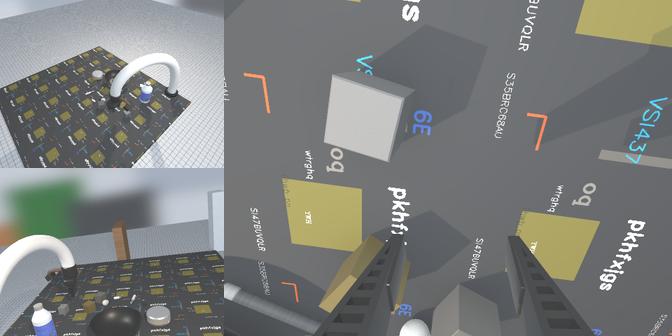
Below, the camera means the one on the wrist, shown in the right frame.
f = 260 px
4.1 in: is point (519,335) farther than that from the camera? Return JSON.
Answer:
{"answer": true}
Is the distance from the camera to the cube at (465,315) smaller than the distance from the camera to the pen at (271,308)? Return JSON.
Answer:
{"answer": true}
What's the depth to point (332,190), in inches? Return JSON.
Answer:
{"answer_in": 6.8}
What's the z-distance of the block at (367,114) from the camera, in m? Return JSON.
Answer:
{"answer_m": 0.117}
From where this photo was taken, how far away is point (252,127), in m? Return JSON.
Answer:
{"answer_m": 0.157}
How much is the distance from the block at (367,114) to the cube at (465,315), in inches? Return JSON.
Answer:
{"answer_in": 5.9}
